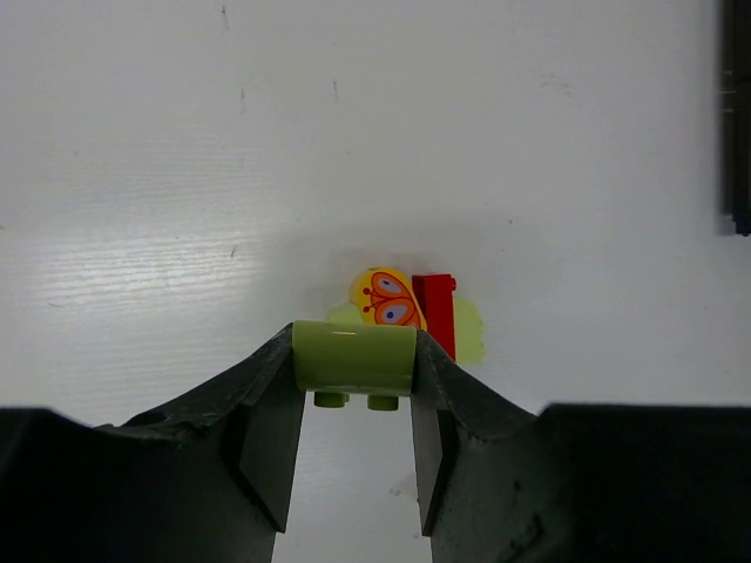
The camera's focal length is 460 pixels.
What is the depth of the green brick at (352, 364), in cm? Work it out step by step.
Actual size ≈ 2.1 cm
Opposite edges: (351, 393), (354, 325)
Apparent size = √((354 - 351)² + (393 - 325)²) = 68 px
Depth = focal length · actual size / apparent size = 460 · 2.1 / 68 = 14.2 cm
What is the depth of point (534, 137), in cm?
35.5
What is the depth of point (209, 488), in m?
0.064
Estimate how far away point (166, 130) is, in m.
0.302
